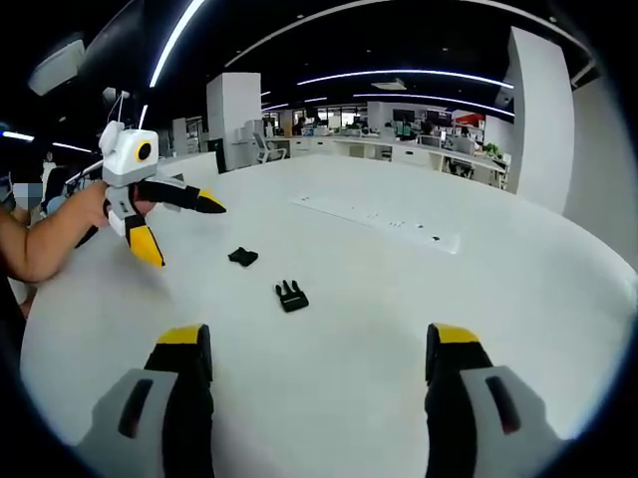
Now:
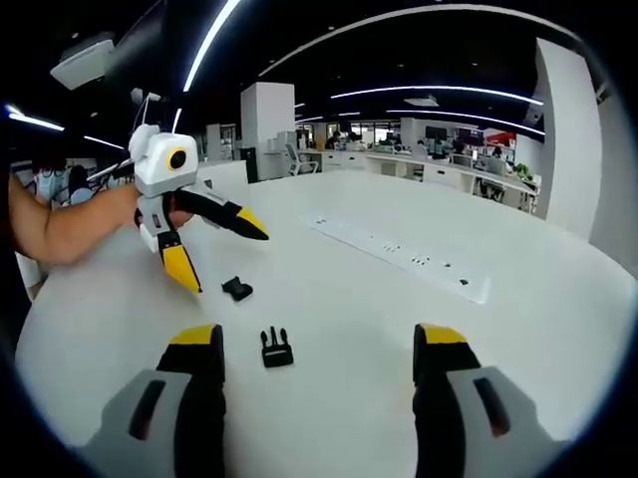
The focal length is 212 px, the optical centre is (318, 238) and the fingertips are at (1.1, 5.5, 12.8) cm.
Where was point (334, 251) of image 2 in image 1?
[321, 221]
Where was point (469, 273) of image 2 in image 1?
[440, 232]
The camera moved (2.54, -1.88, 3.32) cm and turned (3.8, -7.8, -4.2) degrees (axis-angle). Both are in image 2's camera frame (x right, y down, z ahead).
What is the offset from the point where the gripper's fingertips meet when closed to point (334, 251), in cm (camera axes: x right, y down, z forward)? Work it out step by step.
Same point in image 1: (321, 221)
Lens distortion: small
Without the rotation = (321, 221) rotated by (-3.8, 7.8, 4.2) degrees = (351, 236)
Disparity in x = 351 - 334 = 17 px
Pixels from centre = 351 - 318 = 33 px
Depth = (focal length * move right - pixels from centre * move ahead) / disparity = (212 * 2.54 - 33 * 3.32) / 17 = (538.48 - 109.56) / 17 = 428.92 / 17 = 25.2 cm
Right of the camera = (x - centre x) * depth / focal length = (334 - 318) * 25.2 / 212 = 1.9 cm
Down from the camera = (y - centre y) * depth / focal length = (251 - 238) * 25.2 / 212 = 1.5 cm
Offset = (right, down, depth) - fingertips = (1.9, 1.5, 25.2) - (1.1, 5.5, 12.8) = (0.8, -4.0, 12.4) cm
Between the fingers? no
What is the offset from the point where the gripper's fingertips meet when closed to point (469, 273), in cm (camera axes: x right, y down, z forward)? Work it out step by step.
Same point in image 1: (440, 232)
Lens distortion: too large to triangulate
Estimated depth ≈ 19.5 cm
Right of the camera ≈ 17.3 cm
Down from the camera ≈ 4.0 cm
Offset = (right, down, depth) - fingertips = (17.3, 4.0, 19.5) - (1.1, 5.5, 12.8) = (16.2, -1.5, 6.7) cm
Between the fingers? no
